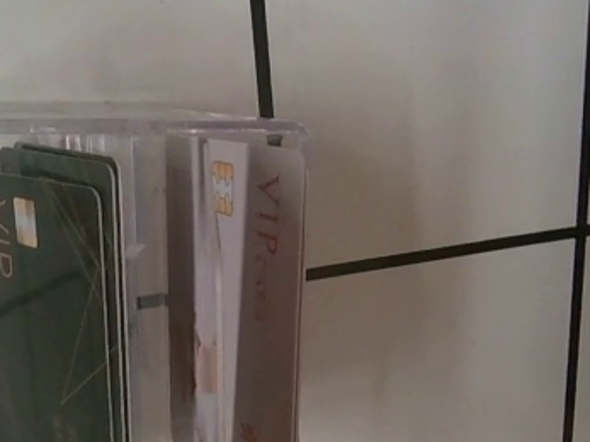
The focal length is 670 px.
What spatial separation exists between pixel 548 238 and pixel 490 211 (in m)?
0.024

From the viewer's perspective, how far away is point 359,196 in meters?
0.203

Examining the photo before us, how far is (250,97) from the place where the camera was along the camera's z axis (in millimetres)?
188

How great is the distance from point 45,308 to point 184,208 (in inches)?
1.70

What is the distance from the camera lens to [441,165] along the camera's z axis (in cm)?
20.9

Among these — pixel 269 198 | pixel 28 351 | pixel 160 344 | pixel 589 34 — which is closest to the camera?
pixel 269 198

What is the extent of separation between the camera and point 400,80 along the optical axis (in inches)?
7.88

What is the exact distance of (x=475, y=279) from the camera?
221 mm

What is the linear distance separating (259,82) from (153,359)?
0.272 feet

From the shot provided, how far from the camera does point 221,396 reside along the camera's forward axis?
15.6 centimetres

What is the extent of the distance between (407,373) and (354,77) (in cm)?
9.5

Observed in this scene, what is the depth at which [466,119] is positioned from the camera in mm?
209

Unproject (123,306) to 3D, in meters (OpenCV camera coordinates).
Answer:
(-0.035, 0.018, 0.134)

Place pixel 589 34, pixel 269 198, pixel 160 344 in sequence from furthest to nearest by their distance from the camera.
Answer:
1. pixel 589 34
2. pixel 160 344
3. pixel 269 198

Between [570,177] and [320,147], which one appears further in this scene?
[570,177]

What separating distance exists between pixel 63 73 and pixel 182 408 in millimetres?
96

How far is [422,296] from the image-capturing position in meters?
0.216

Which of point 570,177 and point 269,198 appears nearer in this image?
point 269,198

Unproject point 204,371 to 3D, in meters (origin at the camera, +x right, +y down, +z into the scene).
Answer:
(-0.023, 0.038, 0.164)

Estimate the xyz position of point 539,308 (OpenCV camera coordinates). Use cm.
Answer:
(8.0, 2.9, 23.0)

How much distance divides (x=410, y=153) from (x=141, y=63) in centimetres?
8.2

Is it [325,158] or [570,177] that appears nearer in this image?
[325,158]

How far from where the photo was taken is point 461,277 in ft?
0.719
